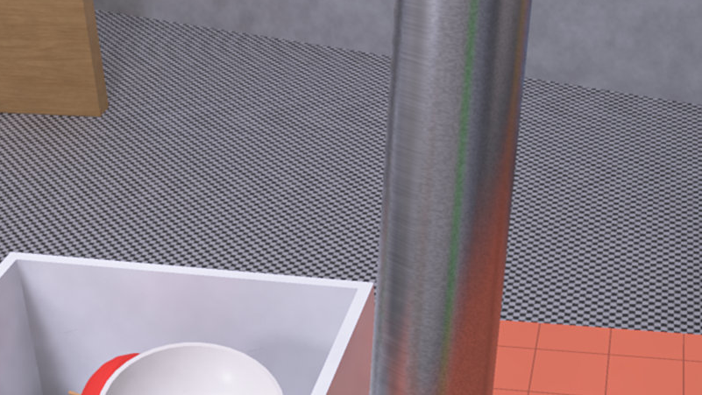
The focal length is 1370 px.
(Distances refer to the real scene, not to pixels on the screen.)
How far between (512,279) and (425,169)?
2.19 metres

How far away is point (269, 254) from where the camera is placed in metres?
2.80

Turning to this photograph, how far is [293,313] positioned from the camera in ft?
2.98

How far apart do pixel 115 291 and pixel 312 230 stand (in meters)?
1.94

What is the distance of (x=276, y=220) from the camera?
292.3cm

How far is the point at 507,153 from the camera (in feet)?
1.64

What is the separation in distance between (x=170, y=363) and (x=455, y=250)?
0.39m

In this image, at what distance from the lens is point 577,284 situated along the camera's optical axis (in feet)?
8.65

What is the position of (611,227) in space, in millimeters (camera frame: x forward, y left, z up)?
(2822, -537, -61)

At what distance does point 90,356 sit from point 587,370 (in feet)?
1.18

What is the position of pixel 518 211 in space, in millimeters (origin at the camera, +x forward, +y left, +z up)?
(2901, -355, -30)

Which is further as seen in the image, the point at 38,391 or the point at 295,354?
the point at 38,391

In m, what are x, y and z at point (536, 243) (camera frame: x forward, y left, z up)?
(2.778, -0.377, -0.094)

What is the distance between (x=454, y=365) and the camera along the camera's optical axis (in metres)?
0.52

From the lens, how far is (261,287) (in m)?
0.90

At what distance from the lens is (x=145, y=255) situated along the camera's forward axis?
2.82 metres

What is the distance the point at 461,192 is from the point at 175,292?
460 millimetres

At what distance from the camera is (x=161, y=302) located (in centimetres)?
92.9

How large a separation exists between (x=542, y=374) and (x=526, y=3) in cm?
55.3
